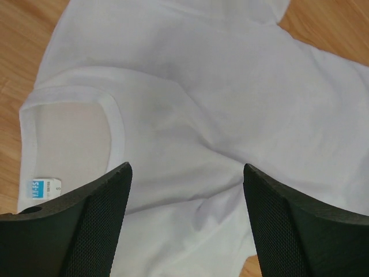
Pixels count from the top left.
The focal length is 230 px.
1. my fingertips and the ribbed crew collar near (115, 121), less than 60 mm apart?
no
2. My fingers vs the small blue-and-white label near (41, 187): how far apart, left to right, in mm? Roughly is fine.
left 152 mm
